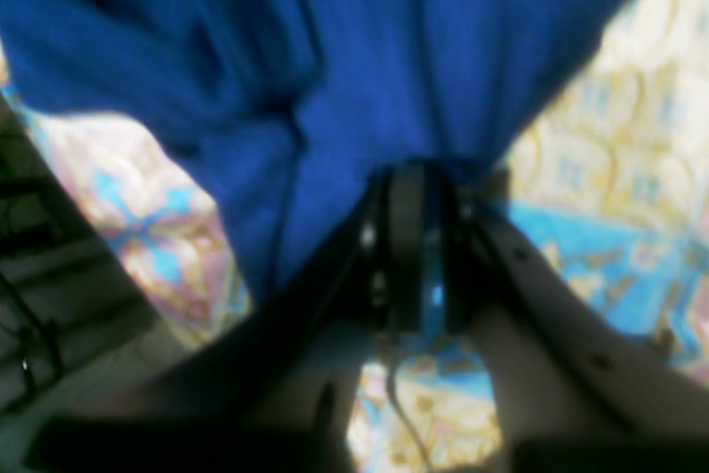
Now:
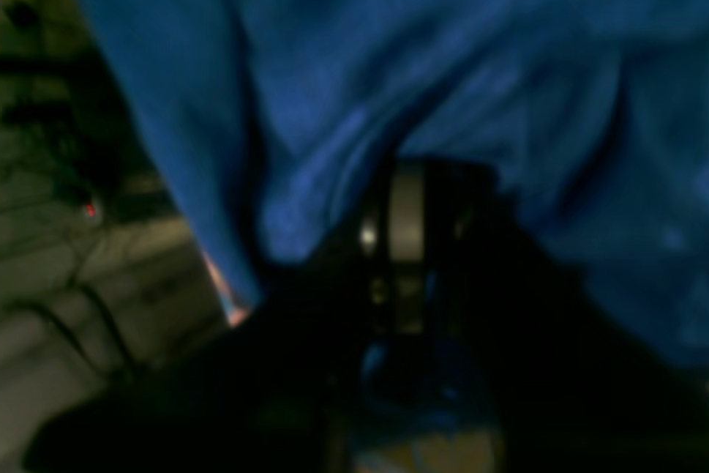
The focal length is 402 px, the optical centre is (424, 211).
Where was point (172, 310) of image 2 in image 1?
[84, 282]
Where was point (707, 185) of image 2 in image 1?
out of view
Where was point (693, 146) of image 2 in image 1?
out of view
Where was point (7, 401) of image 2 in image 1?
out of view
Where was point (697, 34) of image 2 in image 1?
out of view
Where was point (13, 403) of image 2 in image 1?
out of view
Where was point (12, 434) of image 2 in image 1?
out of view
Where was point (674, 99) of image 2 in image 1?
out of view
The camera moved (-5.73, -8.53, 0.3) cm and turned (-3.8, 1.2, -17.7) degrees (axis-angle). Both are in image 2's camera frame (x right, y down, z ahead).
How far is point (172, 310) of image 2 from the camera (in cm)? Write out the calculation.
In image 1: (84, 282)
Lens distortion: small
With the camera's turn undone = (84, 282) rotated by (3.8, -1.2, 17.7) degrees = (68, 147)
Parallax in y = 147 − 310 = -163 px
Pixels from centre = 147 − 211 = -64 px
Depth = (focal length × move down − pixels from centre × move ahead) / parallax = (402 × (-8.53) − (-64) × 0.3) / (-163) = (-3429.06 − (-19.2)) / (-163) = -3409.86 / (-163) = 20.9 cm
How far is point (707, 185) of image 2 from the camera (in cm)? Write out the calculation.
In image 1: out of view, so can't triangulate
Estimated depth ≈ 11.3 cm
